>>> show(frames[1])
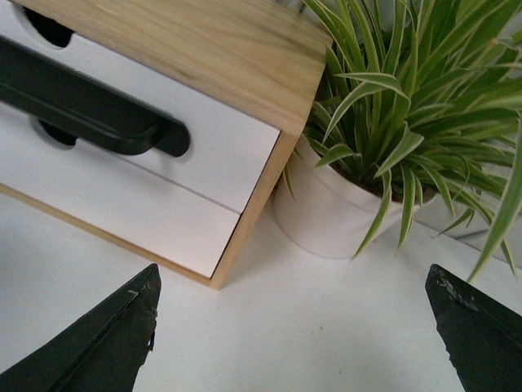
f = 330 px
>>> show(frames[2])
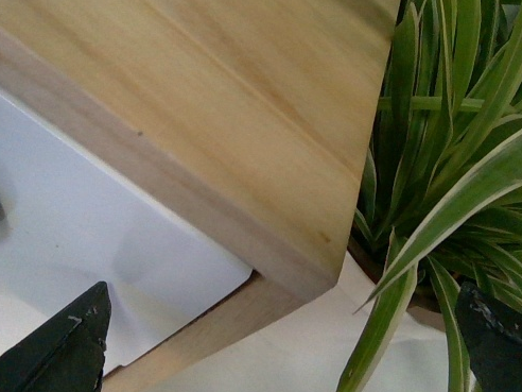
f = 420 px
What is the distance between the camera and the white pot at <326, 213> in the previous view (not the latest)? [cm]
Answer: about 36.4 cm
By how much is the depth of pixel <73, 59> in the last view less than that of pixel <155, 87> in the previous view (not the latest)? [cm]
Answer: 13.6 cm
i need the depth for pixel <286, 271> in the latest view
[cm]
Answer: about 8.2 cm
